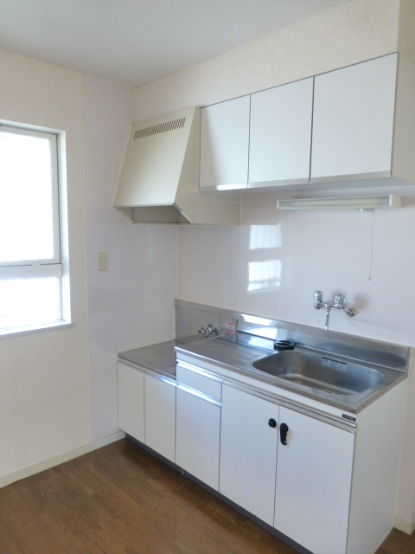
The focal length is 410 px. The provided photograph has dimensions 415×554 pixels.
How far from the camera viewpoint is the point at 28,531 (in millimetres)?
2182

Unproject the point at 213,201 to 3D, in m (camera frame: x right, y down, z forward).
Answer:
(0.04, -0.49, 2.63)

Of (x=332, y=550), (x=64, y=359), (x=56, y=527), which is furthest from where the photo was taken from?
(x=64, y=359)

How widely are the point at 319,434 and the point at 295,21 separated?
1.93 meters

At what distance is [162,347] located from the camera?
3199 mm

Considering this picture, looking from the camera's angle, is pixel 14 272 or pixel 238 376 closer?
pixel 238 376

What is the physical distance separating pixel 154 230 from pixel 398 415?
2.05 m

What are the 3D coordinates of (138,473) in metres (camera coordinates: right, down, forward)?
(-0.45, 1.30, 2.71)

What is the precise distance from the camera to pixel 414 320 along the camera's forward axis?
2045 mm

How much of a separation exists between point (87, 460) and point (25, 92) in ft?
7.92

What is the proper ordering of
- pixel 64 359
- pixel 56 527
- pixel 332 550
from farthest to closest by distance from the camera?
pixel 64 359 > pixel 56 527 > pixel 332 550

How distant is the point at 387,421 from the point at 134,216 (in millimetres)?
2070

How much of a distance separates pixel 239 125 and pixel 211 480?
6.66ft

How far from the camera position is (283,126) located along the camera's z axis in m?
2.05

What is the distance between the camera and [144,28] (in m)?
2.03

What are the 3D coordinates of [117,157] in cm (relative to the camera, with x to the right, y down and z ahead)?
(-64, -85, 290)

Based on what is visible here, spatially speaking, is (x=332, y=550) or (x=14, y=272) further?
(x=14, y=272)

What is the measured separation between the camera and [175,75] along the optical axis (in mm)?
2641

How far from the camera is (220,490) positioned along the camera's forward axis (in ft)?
7.68

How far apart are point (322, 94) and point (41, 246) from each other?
75.9 inches

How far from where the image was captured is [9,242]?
257cm

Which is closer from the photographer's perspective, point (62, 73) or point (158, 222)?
point (62, 73)

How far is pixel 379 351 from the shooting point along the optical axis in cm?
216
